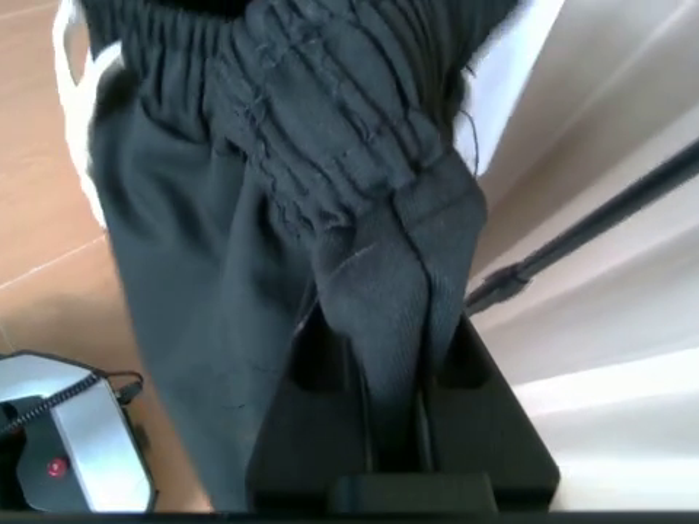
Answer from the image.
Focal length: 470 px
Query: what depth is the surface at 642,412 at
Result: 74.5 cm
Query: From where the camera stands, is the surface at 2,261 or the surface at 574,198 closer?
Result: the surface at 574,198
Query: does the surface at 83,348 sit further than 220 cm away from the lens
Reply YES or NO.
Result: NO
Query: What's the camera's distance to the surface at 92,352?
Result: 110.1 cm
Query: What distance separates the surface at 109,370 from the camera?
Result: 109.6 cm
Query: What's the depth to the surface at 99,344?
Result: 111.2 cm
